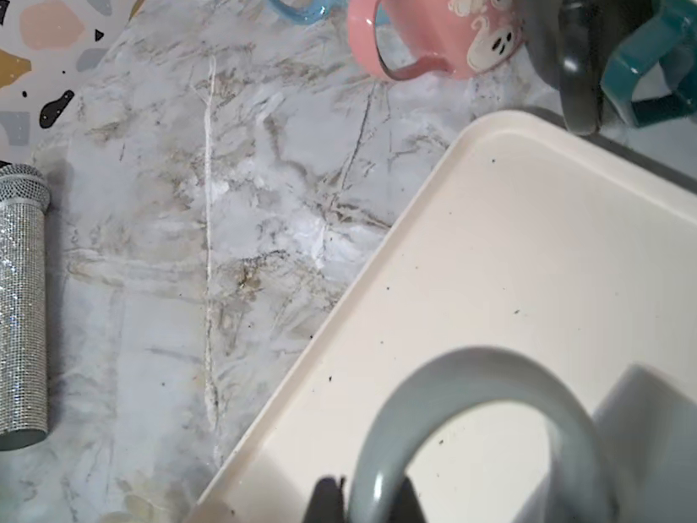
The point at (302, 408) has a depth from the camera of 34.9 centimeters.
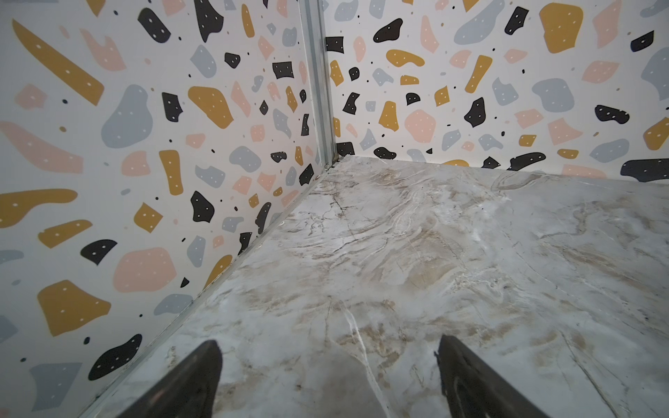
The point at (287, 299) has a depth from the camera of 25.3 centimeters.
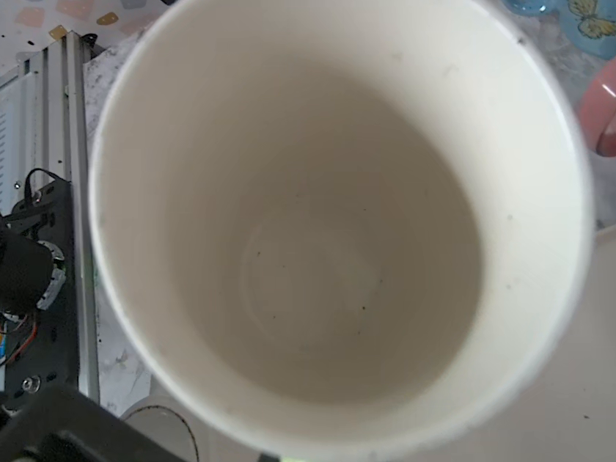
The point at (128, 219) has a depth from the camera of 7.9 centimeters.
